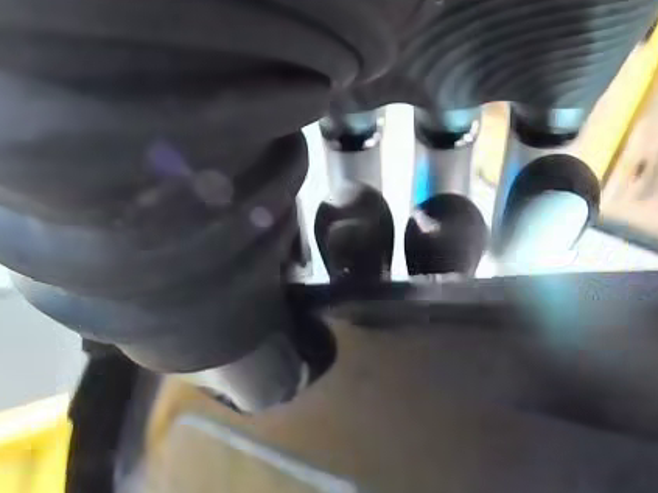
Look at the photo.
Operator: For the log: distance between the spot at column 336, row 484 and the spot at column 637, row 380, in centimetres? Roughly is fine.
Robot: ~8 cm
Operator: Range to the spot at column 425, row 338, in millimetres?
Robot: Looks like 95 mm.
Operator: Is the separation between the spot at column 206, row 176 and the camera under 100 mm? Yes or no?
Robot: Yes.
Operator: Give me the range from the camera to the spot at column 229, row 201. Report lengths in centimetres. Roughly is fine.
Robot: Depth: 7 cm.
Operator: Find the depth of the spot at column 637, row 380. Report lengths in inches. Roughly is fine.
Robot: That's 3 in.
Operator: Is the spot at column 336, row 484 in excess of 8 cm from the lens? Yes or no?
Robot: Yes.
